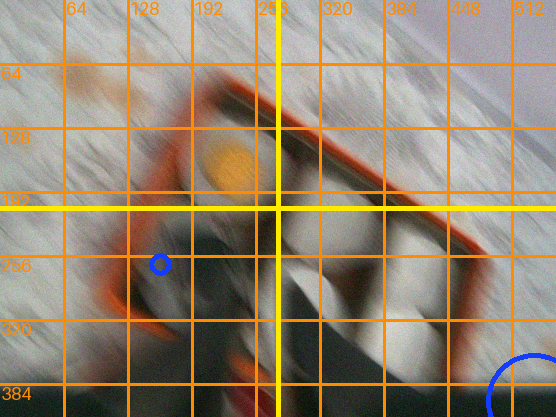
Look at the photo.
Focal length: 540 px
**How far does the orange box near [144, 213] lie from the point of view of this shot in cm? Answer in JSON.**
{"answer_cm": 38.7}

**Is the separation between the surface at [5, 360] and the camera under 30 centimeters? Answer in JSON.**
{"answer": false}

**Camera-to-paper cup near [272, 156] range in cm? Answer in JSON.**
{"answer_cm": 47.8}

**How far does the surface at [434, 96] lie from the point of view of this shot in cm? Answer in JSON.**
{"answer_cm": 62.8}

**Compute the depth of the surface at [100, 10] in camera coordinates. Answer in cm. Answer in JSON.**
{"answer_cm": 44.5}

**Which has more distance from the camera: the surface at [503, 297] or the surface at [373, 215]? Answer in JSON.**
{"answer": "surface at [503, 297]"}

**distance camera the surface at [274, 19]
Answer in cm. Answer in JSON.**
{"answer_cm": 53.2}

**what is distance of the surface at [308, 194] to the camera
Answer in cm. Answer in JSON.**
{"answer_cm": 49.4}

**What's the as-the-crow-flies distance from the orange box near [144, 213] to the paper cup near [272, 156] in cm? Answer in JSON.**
{"answer_cm": 13.8}

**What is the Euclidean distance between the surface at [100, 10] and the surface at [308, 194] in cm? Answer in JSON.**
{"answer_cm": 23.5}

